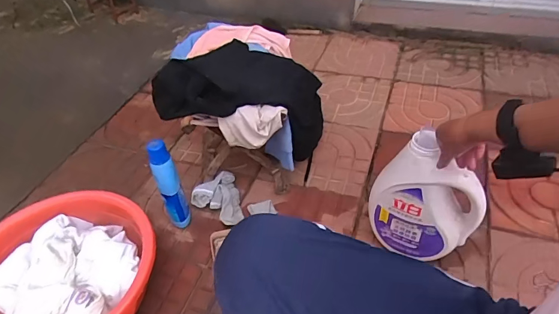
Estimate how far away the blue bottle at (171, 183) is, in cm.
91.3
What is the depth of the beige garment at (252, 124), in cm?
89.3
